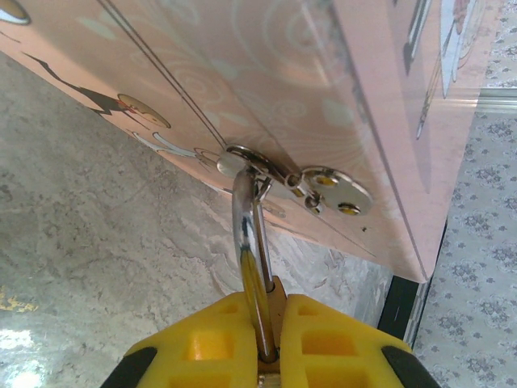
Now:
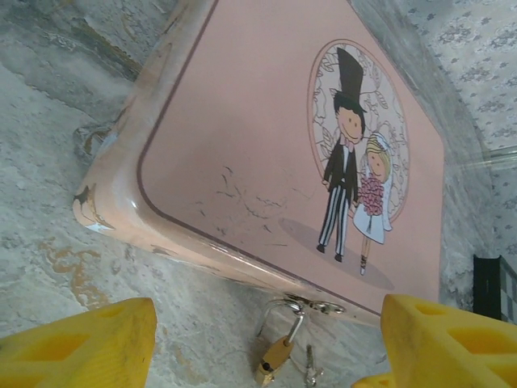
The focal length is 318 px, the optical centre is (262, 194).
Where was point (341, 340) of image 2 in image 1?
[284, 257]
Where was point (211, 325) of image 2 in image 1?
[55, 201]
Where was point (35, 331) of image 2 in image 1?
on the gripper
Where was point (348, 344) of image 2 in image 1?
[291, 263]
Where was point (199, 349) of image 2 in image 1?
[18, 247]
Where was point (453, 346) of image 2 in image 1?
on the gripper
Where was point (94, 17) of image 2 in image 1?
out of view
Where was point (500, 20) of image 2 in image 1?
out of view
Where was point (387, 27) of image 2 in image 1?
out of view
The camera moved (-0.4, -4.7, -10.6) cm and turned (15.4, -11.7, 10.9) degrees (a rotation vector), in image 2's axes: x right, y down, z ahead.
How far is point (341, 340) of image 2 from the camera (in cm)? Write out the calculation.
Same point in image 1: (284, 257)
Lens distortion: small
Without the rotation = (284, 257) rotated by (-15.4, 11.7, -10.9) degrees = (379, 345)
Shift in x = 379 - 341 = 38 px
Pixels from centre = 379 - 262 = 117 px
Depth = (focal length × move right - pixels from centre × move ahead) / shift = (318 × (-0.4) - 117 × (-10.6)) / 38 = (-127.2 - (-1240.2)) / 38 = 1113 / 38 = 29.3 cm
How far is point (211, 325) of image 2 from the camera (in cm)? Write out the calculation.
Same point in image 1: (55, 201)
Lens distortion: small
Without the rotation = (55, 201) rotated by (-15.4, 11.7, -10.9) degrees = (142, 316)
Shift in x = 142 - 211 = -69 px
Pixels from centre = 142 - 262 = -120 px
Depth = (focal length × move right - pixels from centre × move ahead) / shift = (318 × (-0.4) - (-120) × (-10.6)) / (-69) = (-127.2 - 1272) / (-69) = -1399.2 / (-69) = 20.3 cm
